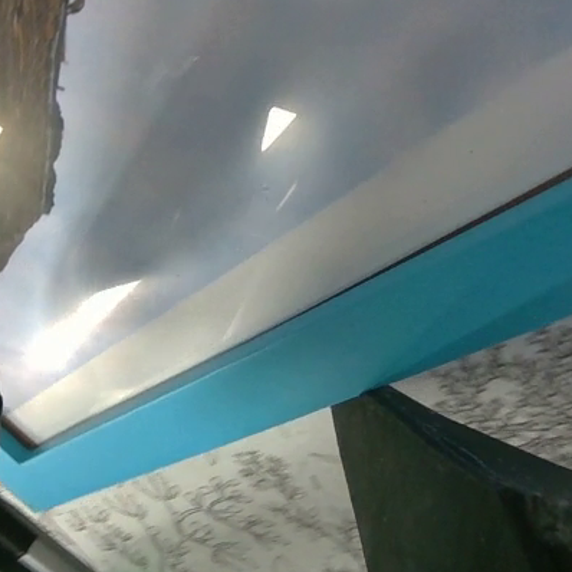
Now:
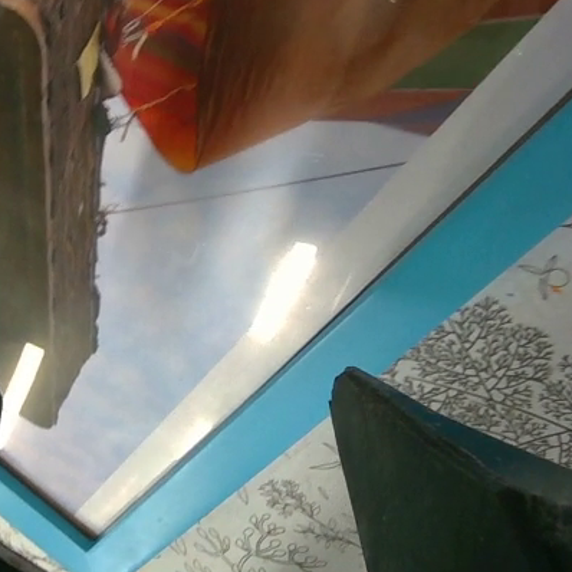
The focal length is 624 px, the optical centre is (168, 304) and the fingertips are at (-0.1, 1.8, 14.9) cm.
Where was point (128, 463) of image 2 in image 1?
[83, 372]
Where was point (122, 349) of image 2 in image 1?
[91, 214]
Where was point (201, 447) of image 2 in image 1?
[181, 384]
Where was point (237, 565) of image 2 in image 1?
[180, 514]
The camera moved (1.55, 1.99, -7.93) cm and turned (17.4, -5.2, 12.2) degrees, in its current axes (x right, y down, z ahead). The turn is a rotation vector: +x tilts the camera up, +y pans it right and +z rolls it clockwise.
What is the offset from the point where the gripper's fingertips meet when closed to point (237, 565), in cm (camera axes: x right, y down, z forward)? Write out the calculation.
Match in image 1: (180, 514)
Lens distortion: small
Corrected for the turn = (180, 514) rotated by (-17.4, 5.2, -12.2) degrees = (319, 744)
Parallax in y = 744 - 565 = 179 px
Pixels from centre = 744 - 304 = 440 px
Depth = (focal length × move down - pixels from centre × move ahead) / parallax = (624 × 1.99 - 440 × (-7.93)) / 179 = (1241.76 - (-3489.2)) / 179 = 4730.96 / 179 = 26.4 cm
Right of the camera = (x - centre x) × depth / focal length = (237 - 168) × 26.4 / 624 = 2.9 cm
Down from the camera = (y - centre y) × depth / focal length = (565 - 304) × 26.4 / 624 = 11.0 cm
From the fingertips = (right, down, depth) - fingertips = (2.9, 11.0, 26.4) - (-0.1, 1.8, 14.9) = (3.0, 9.2, 11.5) cm
Between the fingers? no
